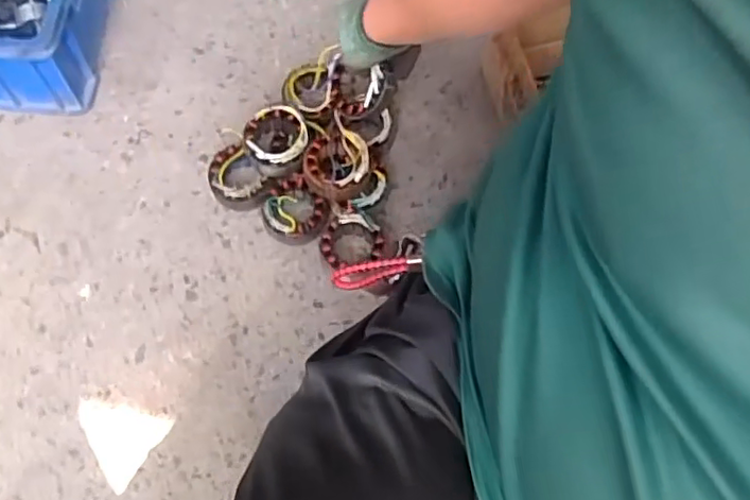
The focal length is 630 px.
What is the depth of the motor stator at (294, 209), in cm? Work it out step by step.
Opposite edges: (269, 194), (315, 239)
Physical size ≈ 8.5 cm
Size in the image = √((315 - 269)² + (239 - 194)²) = 64 px
Depth = focal length × physical size / size in the image = 630 × 8.5 / 64 = 83.7 cm
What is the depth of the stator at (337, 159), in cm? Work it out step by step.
Opposite edges: (350, 129), (323, 199)
Physical size ≈ 9.6 cm
Size in the image = √((350 - 323)² + (199 - 129)²) = 75 px
Depth = focal length × physical size / size in the image = 630 × 9.6 / 75 = 80.6 cm
